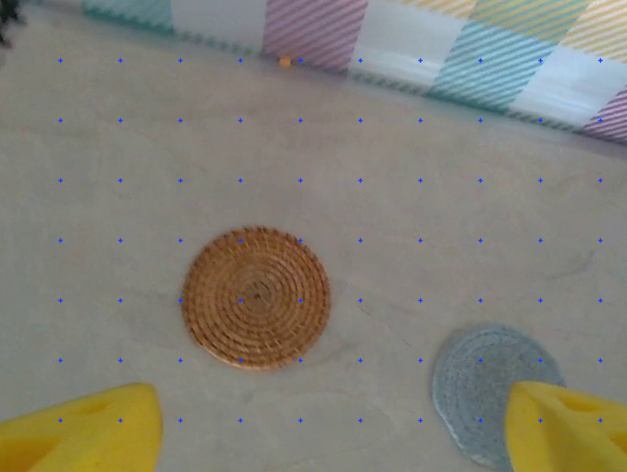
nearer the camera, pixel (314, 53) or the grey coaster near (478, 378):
the grey coaster near (478, 378)
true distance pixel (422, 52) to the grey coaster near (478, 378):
295 mm
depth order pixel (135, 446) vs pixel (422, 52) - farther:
pixel (422, 52)
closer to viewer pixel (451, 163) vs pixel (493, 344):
pixel (493, 344)
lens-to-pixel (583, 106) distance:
465 mm
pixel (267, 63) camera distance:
456 mm
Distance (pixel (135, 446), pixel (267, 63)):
426 mm
